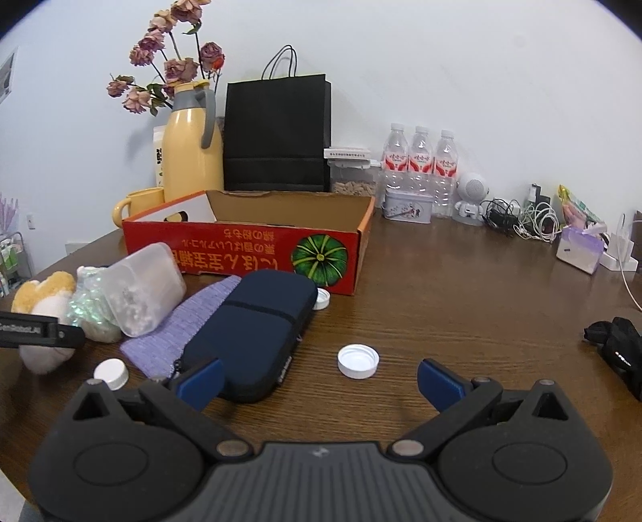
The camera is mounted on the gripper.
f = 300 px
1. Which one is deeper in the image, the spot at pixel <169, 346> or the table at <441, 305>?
table at <441, 305>
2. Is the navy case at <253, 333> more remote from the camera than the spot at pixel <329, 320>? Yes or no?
no
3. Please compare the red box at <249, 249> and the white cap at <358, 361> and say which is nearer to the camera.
white cap
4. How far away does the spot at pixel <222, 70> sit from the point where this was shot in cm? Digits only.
64.2
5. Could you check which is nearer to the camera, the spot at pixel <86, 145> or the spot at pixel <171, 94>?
spot at pixel <171, 94>
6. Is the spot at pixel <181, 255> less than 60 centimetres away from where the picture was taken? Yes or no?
yes
